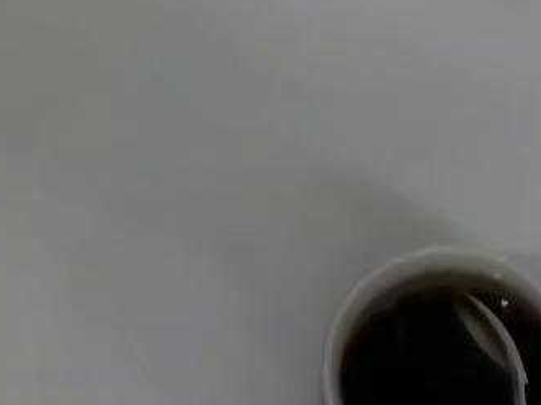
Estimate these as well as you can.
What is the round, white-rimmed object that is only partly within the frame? A cup.
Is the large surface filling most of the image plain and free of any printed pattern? Yes, it is plain.
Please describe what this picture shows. The picture shows a white cup of dark liquid with a spoon in it, partly cut off at the lower right corner, against a plain pale grey surface.
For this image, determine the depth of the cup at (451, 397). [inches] Roughly 13.2 inches.
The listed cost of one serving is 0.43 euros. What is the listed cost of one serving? 0.43 euros.
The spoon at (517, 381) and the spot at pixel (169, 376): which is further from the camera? The spot at pixel (169, 376).
